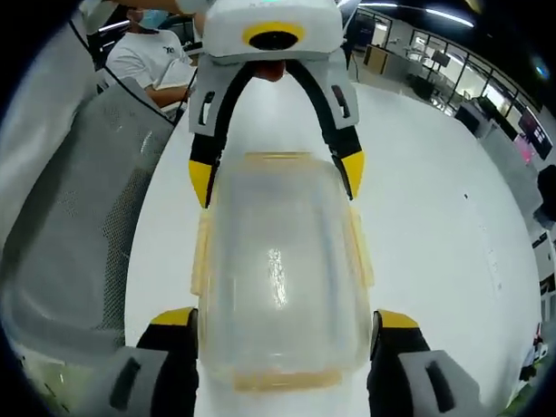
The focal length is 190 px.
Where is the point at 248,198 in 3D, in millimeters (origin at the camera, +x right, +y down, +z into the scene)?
(-30, -10, 190)

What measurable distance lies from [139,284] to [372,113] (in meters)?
0.55

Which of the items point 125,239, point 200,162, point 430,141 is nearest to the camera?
point 200,162

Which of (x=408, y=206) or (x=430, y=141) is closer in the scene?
(x=408, y=206)

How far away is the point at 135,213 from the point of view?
235mm

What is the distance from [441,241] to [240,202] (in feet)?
0.93

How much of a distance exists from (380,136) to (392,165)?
8.7 centimetres

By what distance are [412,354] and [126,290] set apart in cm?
26.5

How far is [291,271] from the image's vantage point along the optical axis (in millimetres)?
154

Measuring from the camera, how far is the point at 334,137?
5.19 inches

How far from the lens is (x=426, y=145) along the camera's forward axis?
0.34 m

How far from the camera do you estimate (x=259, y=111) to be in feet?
1.15

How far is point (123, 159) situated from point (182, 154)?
105mm

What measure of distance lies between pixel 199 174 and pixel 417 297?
266mm

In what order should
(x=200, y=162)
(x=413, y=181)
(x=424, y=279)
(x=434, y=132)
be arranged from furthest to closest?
(x=434, y=132)
(x=413, y=181)
(x=424, y=279)
(x=200, y=162)

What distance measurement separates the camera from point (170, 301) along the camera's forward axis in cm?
16.1

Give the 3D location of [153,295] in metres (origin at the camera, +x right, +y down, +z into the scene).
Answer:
(-0.137, 0.094, 0.161)

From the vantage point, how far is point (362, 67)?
131.36 inches

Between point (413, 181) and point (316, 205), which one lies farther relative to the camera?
point (413, 181)

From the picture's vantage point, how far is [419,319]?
0.485 ft

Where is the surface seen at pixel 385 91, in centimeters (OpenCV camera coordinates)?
(38.1, -43.1, 51.4)

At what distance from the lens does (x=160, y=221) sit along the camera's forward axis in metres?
0.21

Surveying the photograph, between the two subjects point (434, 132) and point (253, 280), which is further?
point (434, 132)
